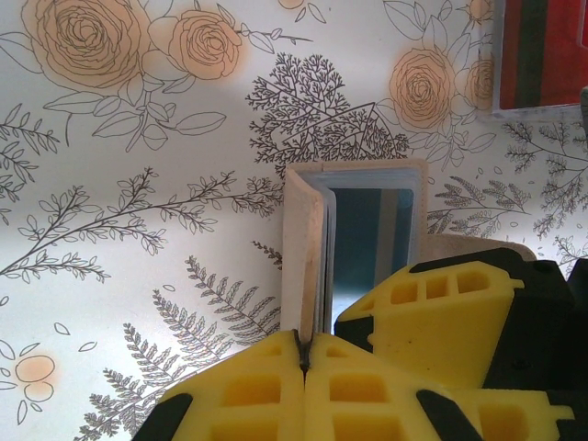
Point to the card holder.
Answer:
[308,230]

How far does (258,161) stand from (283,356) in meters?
0.10

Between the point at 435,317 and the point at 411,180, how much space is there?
0.08 m

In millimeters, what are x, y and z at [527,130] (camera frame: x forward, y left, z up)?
(208, -135, 53)

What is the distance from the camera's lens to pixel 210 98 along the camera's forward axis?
14.6 cm

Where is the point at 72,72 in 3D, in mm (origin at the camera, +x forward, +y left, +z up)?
(128, 81, 54)

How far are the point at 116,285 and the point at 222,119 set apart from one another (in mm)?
81

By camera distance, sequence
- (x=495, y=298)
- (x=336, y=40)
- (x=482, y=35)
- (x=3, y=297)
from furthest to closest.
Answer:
(x=482, y=35)
(x=336, y=40)
(x=3, y=297)
(x=495, y=298)

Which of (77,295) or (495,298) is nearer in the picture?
(495,298)

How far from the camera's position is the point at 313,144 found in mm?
164

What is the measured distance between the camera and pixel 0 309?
132 millimetres

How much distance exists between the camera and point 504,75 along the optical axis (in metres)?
0.18

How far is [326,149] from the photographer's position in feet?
0.55

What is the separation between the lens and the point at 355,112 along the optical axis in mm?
169

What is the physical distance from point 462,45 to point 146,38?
15.2 centimetres

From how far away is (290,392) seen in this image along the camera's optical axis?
0.06 metres

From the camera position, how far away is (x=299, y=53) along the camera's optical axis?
0.509ft

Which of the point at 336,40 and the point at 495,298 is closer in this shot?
the point at 495,298
